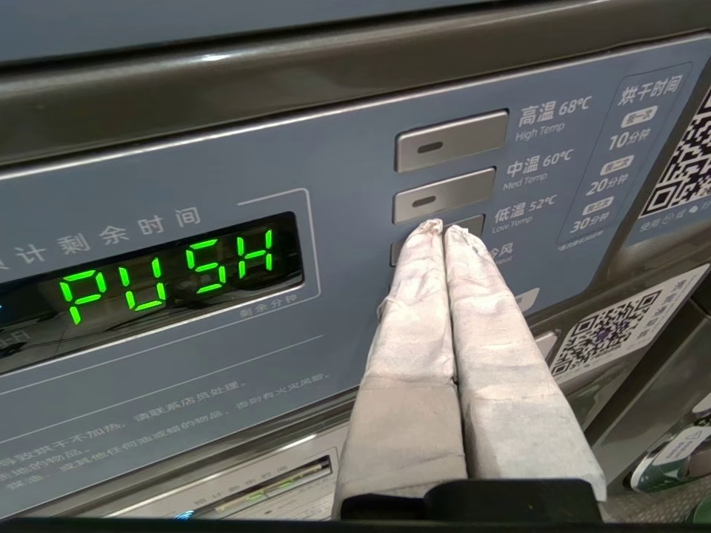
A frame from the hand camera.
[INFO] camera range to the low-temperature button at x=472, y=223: 122 mm.
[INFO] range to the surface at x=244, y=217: 89 mm.
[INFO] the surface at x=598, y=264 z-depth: 175 mm.
